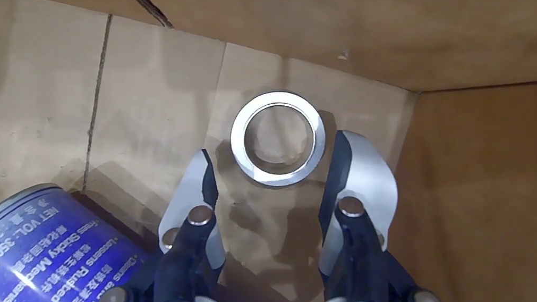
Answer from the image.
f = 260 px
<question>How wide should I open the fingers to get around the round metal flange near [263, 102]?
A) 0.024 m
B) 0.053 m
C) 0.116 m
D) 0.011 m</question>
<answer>B)</answer>
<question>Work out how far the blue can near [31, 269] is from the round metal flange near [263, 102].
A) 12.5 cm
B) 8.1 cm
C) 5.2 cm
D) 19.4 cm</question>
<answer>A)</answer>
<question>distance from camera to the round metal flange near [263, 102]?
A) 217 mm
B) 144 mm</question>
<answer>B)</answer>
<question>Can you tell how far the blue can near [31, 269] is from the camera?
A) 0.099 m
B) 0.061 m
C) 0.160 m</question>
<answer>A)</answer>
